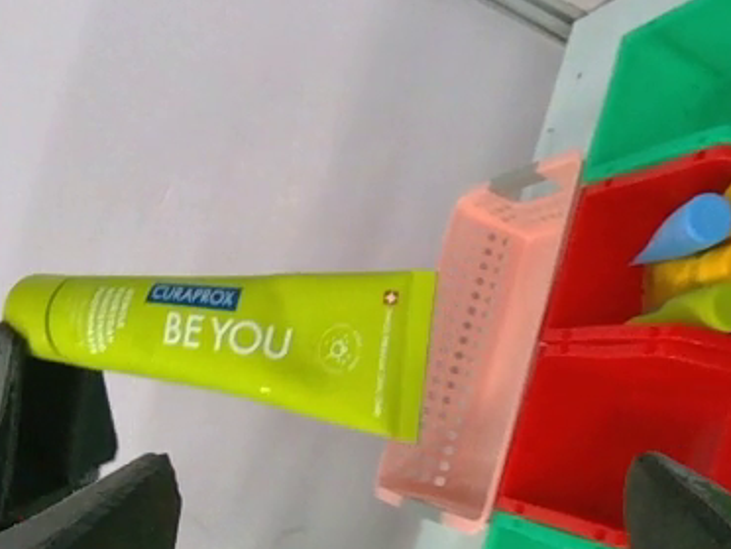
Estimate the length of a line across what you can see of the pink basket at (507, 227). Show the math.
True size ~ 30.8 cm
Edge pixels: (431, 505), (520, 170)
Size in the image = sqrt((520 - 431)**2 + (505 - 170)**2) = 347 px
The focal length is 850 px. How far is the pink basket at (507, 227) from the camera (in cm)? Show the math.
Depth = focal length * true size / size in the image = 850 * 30.8 / 347 = 75.4 cm
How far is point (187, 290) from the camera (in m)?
0.24
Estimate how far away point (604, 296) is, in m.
0.61
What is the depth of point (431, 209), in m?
0.89
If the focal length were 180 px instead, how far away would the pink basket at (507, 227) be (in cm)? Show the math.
Depth = focal length * true size / size in the image = 180 * 30.8 / 347 = 16.0 cm
